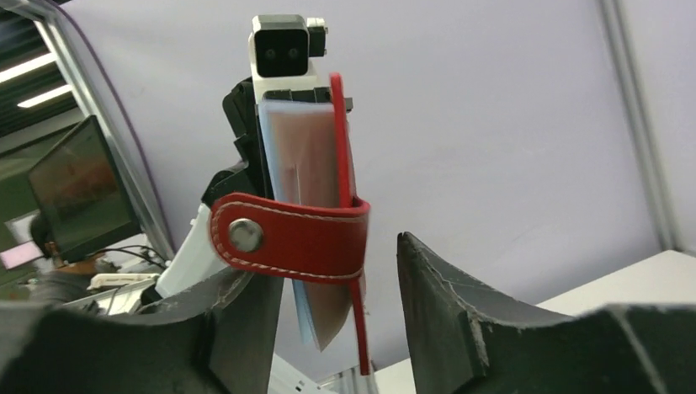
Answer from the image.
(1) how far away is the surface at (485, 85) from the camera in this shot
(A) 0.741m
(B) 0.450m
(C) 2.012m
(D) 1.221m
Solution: (A)
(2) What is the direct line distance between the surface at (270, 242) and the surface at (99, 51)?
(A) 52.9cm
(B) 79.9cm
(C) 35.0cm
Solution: (B)
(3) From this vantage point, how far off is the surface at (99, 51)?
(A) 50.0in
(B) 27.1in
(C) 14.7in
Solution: (B)
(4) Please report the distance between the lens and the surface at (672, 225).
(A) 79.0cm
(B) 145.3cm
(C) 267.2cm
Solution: (A)
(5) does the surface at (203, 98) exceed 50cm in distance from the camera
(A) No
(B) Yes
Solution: (B)
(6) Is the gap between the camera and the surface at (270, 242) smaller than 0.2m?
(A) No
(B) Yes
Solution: (B)
